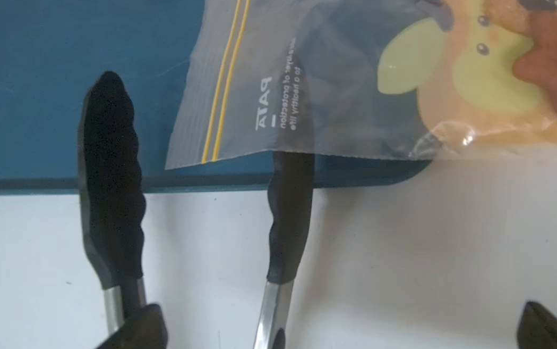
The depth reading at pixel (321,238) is 0.182 metres.
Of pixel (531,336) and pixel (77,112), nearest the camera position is pixel (531,336).
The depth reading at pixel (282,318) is 0.173 metres.
